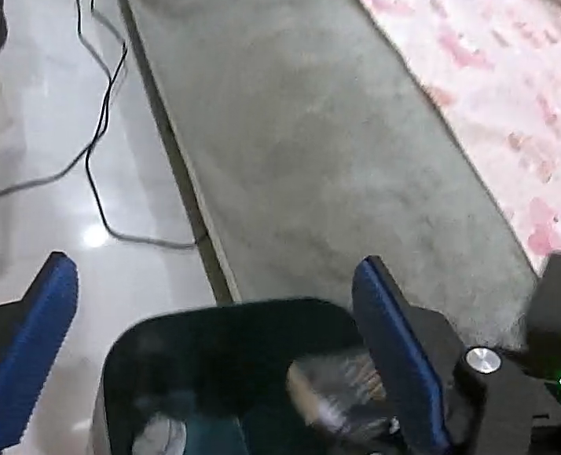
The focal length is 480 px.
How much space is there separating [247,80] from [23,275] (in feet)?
1.25

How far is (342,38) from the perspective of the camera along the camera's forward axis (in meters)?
0.41

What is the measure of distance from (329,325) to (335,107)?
0.621 ft

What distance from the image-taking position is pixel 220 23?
544mm

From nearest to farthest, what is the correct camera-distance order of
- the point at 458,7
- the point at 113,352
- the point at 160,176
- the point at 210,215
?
1. the point at 113,352
2. the point at 458,7
3. the point at 210,215
4. the point at 160,176

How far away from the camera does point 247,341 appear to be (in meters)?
0.44

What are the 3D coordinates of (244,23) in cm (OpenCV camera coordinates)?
(-3.7, -22.8, 50.6)

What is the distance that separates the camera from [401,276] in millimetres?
362

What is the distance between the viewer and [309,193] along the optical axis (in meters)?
0.44

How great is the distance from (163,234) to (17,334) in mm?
620

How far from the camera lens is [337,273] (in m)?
0.41

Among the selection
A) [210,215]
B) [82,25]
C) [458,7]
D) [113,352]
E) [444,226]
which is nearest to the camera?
[113,352]

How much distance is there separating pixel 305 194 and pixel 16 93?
21.96 inches

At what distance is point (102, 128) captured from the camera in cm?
73.8

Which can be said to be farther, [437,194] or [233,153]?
[233,153]

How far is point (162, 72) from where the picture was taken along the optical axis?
686 millimetres

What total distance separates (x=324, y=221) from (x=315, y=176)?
42mm

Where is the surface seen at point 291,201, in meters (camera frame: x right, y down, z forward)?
(0.011, -0.025, 0.458)

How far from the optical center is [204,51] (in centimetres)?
57.8

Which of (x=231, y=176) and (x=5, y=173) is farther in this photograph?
(x=5, y=173)

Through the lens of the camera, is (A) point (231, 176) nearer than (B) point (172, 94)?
Yes

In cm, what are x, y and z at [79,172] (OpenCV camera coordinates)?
(-30.1, -7.8, 68.1)

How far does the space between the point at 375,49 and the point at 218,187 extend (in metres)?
0.26
